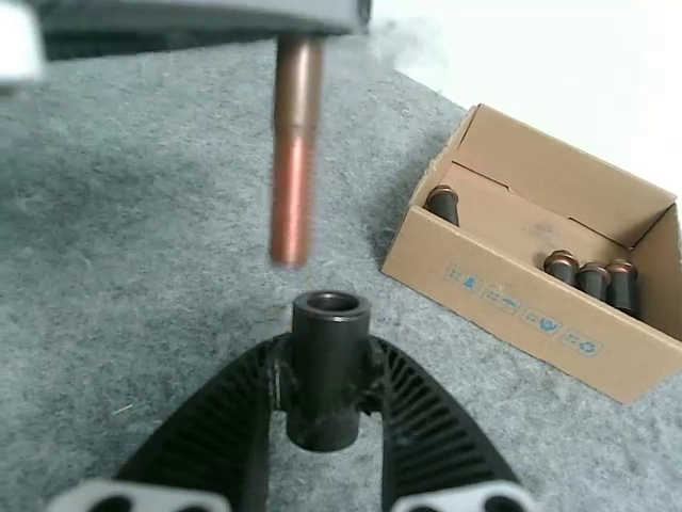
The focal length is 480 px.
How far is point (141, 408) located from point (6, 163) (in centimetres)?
16.5

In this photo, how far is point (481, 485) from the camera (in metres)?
0.076

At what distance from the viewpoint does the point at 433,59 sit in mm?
451

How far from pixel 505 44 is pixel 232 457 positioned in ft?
1.388

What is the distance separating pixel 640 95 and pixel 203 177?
0.339 meters

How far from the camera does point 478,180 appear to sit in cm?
37.1

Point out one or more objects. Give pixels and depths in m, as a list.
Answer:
- dark sleeve [328, 357]: 0.107 m

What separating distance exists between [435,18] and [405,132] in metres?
0.121

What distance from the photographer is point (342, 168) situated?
0.338 meters

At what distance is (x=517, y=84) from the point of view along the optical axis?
425mm

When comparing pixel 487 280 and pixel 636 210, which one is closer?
pixel 487 280

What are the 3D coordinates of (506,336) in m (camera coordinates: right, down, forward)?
(0.084, 0.044, 0.264)

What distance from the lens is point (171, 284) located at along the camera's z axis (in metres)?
0.234

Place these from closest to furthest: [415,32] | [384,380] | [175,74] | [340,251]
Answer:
[384,380]
[340,251]
[175,74]
[415,32]

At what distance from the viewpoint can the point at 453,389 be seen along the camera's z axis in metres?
0.236

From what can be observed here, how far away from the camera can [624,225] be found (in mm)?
350

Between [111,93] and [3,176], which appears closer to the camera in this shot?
[3,176]

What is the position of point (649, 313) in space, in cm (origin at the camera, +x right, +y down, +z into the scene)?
(17.4, 3.3, 28.3)
